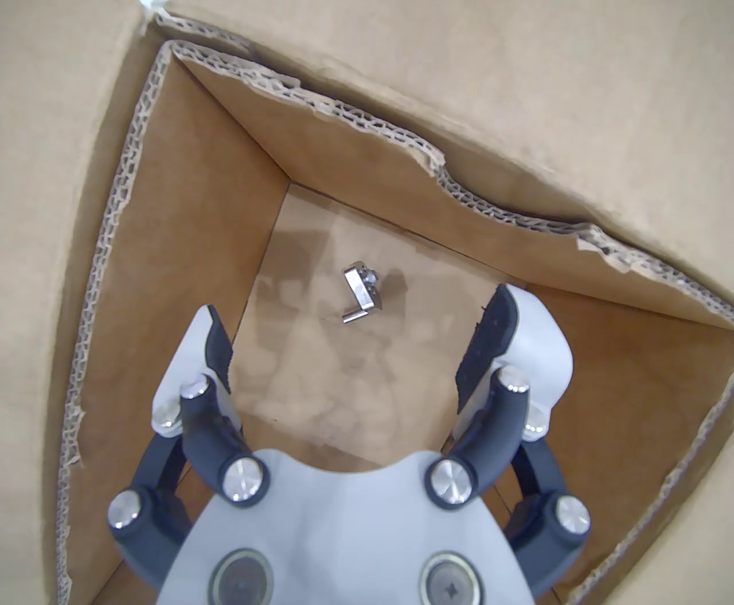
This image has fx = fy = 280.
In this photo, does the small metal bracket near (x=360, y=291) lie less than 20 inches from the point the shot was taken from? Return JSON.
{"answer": true}
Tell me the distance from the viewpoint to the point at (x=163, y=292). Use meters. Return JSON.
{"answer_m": 0.12}
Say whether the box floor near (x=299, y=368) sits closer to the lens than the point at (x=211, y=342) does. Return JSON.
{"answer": false}
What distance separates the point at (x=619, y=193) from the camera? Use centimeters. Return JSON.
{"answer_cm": 7}
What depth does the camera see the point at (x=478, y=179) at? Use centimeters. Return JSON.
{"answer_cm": 9}
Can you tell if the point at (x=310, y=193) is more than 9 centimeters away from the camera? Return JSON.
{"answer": true}
